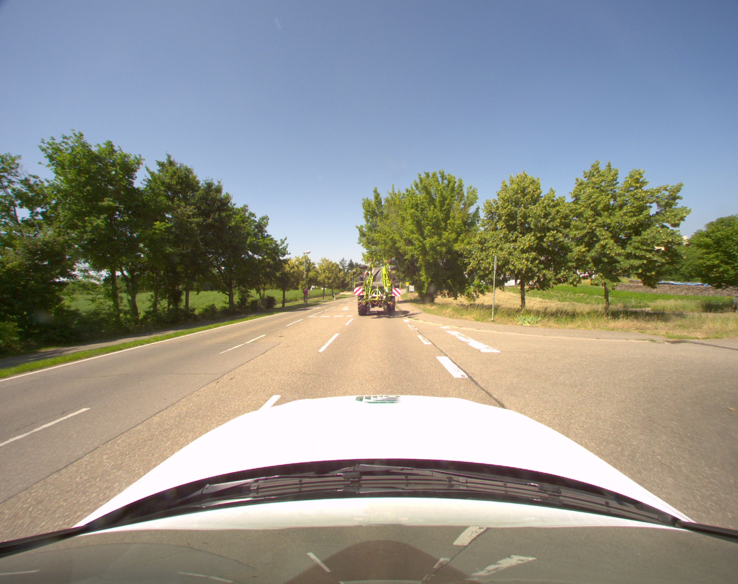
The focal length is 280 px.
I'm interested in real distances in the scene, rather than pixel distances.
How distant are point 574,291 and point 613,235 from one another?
1890 inches

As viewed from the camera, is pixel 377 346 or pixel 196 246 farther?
pixel 196 246

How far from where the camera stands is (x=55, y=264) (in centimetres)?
1230

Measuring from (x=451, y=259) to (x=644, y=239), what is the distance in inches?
565

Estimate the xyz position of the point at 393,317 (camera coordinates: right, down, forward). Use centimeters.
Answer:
(106, 149, 1542)

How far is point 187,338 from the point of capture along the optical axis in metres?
9.62

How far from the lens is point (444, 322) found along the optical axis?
13079 mm

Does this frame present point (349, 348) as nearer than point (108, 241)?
Yes

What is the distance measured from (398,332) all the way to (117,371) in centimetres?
745

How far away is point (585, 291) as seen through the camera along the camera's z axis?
173ft

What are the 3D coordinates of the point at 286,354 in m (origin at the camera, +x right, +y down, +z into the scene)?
(-2.10, 1.52, 6.63)

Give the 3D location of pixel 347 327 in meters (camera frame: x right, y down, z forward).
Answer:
(-1.10, 1.51, 11.53)

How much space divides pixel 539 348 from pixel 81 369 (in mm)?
10554

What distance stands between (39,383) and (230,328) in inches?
274

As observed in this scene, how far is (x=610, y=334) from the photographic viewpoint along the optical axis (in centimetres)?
959

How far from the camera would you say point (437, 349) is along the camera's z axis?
22.5 feet

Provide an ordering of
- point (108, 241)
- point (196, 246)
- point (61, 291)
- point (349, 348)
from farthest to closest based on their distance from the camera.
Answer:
point (196, 246) → point (108, 241) → point (61, 291) → point (349, 348)

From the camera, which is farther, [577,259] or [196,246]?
[196,246]

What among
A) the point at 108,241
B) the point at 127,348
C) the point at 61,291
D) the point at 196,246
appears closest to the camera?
the point at 127,348

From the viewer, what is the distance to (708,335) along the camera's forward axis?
30.3ft

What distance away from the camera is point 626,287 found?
51110 millimetres

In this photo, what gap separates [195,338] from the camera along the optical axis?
9.59 m

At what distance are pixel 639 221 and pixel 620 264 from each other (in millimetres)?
2255
